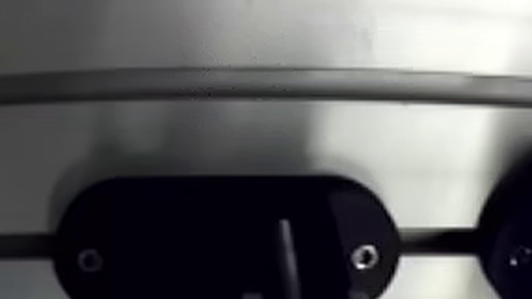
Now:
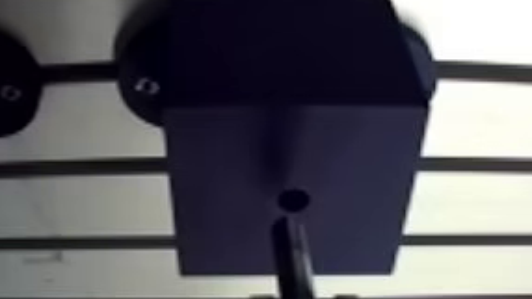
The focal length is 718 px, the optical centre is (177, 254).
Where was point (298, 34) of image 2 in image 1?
out of view
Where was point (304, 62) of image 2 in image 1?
out of view
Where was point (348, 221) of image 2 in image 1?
out of view
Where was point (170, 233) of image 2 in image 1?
out of view
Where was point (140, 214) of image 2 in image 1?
out of view
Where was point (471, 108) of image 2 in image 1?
out of view
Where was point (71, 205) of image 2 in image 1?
out of view
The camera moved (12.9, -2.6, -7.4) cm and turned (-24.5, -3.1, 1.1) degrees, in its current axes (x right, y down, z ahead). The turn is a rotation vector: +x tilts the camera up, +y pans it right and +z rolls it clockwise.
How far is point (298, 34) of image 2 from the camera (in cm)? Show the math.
Same point in image 1: out of view, so can't triangulate
Estimated depth: about 21.1 cm
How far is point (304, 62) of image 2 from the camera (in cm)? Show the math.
Same point in image 1: out of view, so can't triangulate
Estimated depth: about 20.1 cm
